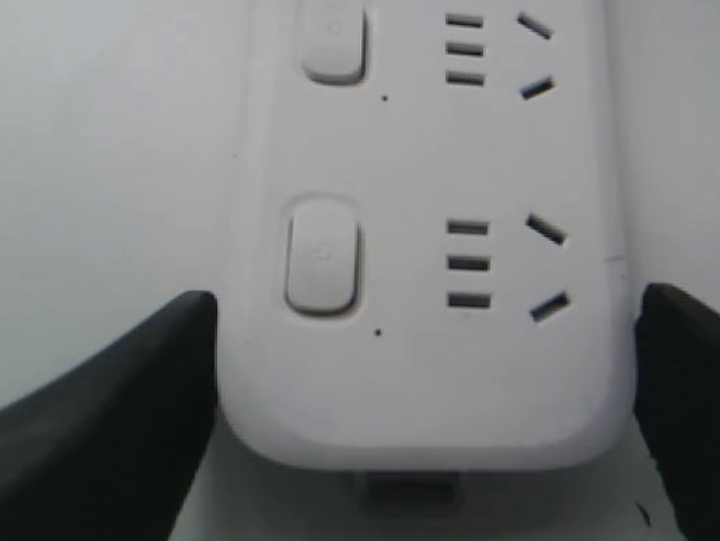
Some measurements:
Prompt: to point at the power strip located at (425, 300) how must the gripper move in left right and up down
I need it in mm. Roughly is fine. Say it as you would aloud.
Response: Left one millimetre, then up twelve millimetres.

